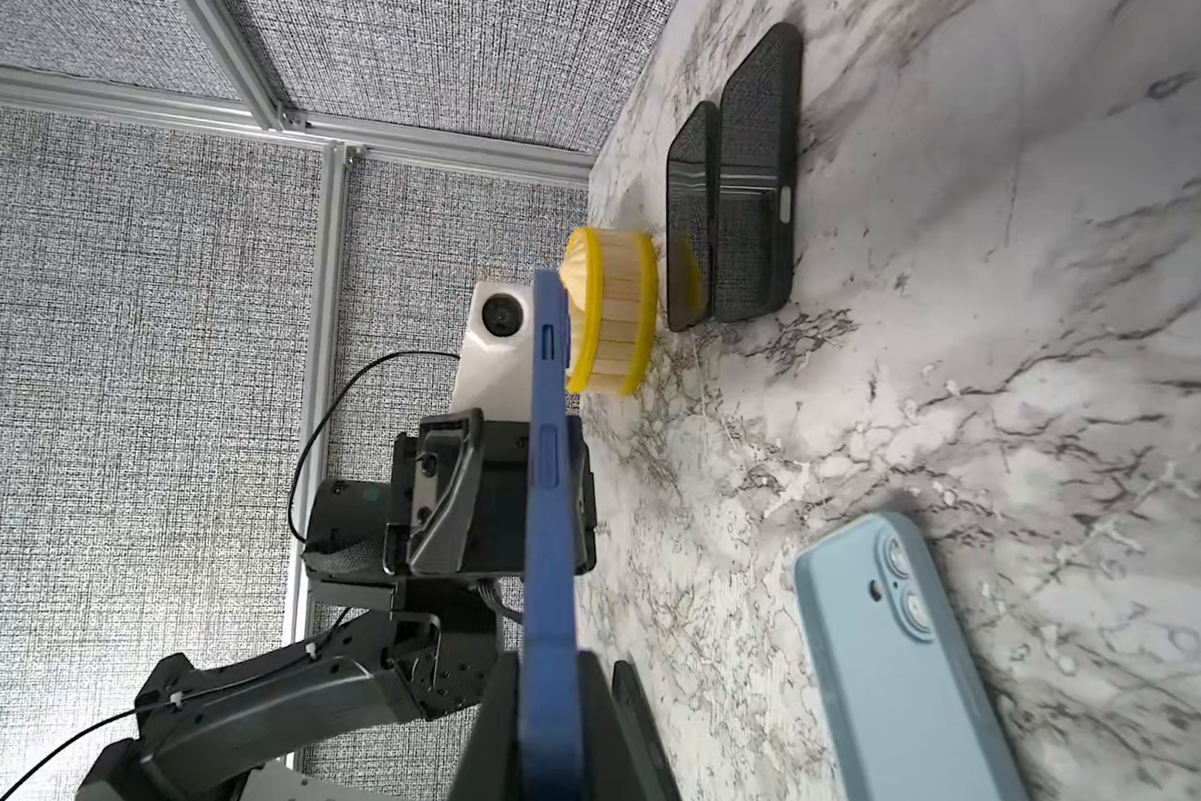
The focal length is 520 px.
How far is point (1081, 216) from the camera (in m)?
0.147
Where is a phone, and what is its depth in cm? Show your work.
Location: (761, 94)
Endpoints: (750, 318), (762, 38)
Apparent size = √((762 - 750)² + (318 - 38)²) = 280 px
Real size ≈ 15.2 cm
Depth = focal length · real size / apparent size = 520 · 15.2 / 280 = 28.2 cm
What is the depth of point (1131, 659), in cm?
13.1
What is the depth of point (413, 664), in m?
0.326
